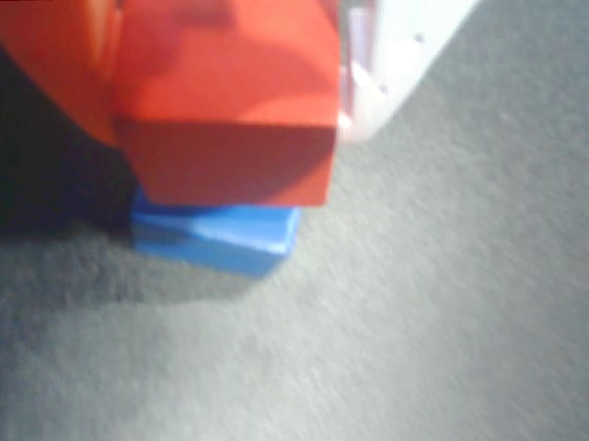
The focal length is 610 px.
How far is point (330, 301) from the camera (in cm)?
11.1
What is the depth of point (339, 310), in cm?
11.1
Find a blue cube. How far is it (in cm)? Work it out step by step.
Position in the image: (244, 239)
Edge pixels: (132, 226), (293, 244)
Apparent size = sqrt((293 - 132)^2 + (244 - 226)^2) = 162 px
Real size ≈ 2.6 cm
Depth = focal length * real size / apparent size = 610 * 2.6 / 162 = 9.8 cm
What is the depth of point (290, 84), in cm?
7.2
